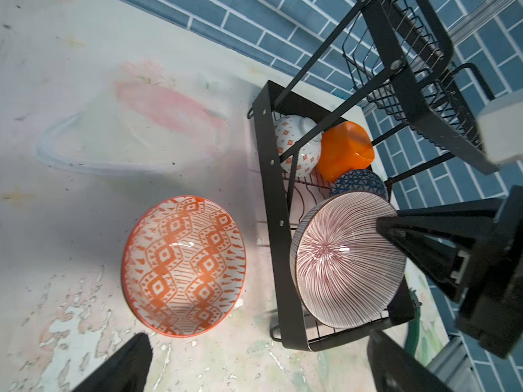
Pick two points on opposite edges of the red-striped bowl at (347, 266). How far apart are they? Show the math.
True size ≈ 11.4 cm
Edges: (334, 196), (361, 325)
Size in the image = √((361 − 334)² + (325 − 196)²) = 132 px
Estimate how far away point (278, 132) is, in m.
0.393
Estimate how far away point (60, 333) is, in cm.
20.9
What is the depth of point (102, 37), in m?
0.333
